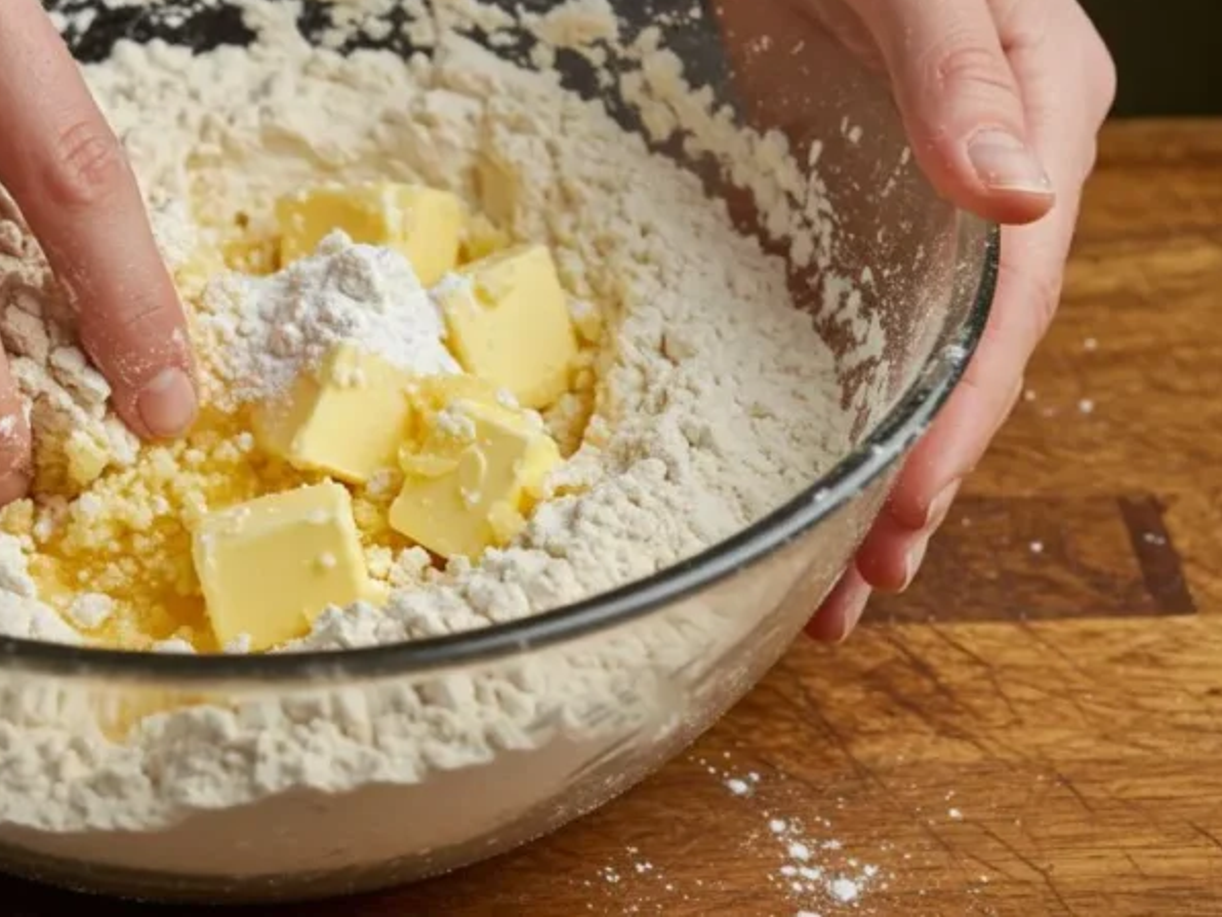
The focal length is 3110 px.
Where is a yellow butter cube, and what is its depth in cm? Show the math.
Pixel: (378, 222)
Edges: (275, 214), (464, 230)
Size in pixels = sqrt((464 - 275)^2 + (230 - 214)^2) = 190 px
Real size: about 3.1 cm
Depth = focal length * real size / size in pixels = 3110 * 3.1 / 190 = 50.7 cm
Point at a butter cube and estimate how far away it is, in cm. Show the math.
Pixel: (279, 565)
Edges: (206, 600), (355, 526)
Size in pixels = sqrt((355 - 206)^2 + (600 - 526)^2) = 166 px
Real size: about 2.4 cm
Depth = focal length * real size / size in pixels = 3110 * 2.4 / 166 = 45.0 cm
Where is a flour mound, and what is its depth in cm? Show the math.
Pixel: (318, 321)
Edges: (212, 337), (433, 302)
Size in pixels = sqrt((433 - 212)^2 + (337 - 302)^2) = 224 px
Real size: about 3.5 cm
Depth = focal length * real size / size in pixels = 3110 * 3.5 / 224 = 48.6 cm
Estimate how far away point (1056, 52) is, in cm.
48.7
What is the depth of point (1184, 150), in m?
0.59
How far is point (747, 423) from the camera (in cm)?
46.8
